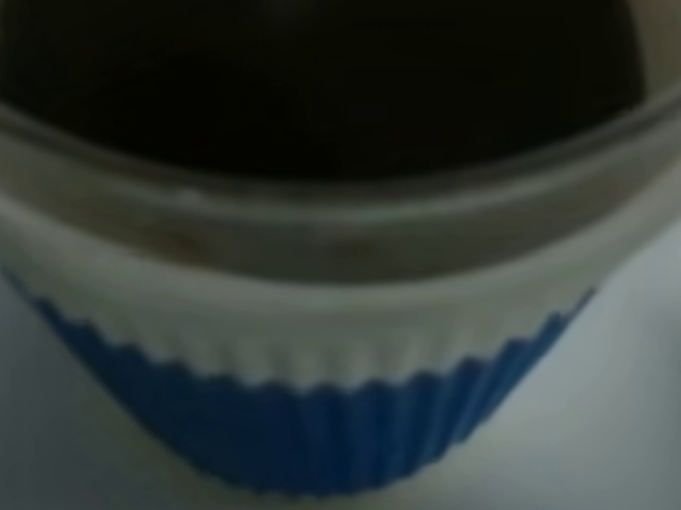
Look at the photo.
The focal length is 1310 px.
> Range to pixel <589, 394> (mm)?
Approximately 171mm.
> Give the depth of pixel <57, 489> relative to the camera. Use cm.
It's roughly 16.0cm from the lens.
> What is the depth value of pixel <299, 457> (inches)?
Pixel <299, 457> sits about 5.5in away.
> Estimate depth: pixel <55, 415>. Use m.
0.164m from the camera.
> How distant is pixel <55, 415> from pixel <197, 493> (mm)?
20mm
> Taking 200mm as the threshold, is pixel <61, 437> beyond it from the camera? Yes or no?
no
